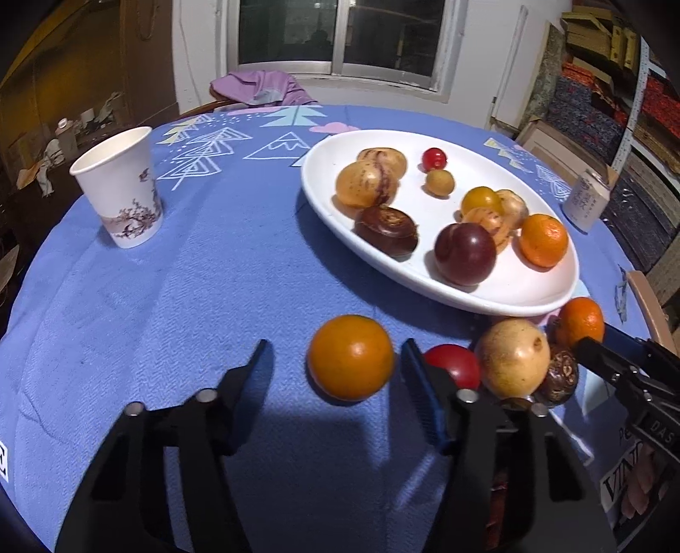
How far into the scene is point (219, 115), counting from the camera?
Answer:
38.2 centimetres.
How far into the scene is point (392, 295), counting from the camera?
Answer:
15.8 centimetres.
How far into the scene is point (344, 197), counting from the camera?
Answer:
17.7 centimetres.
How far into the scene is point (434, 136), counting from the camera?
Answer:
38.0 centimetres.
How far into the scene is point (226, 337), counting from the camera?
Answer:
13.0 centimetres.
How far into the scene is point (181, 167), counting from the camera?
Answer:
25.4 centimetres.
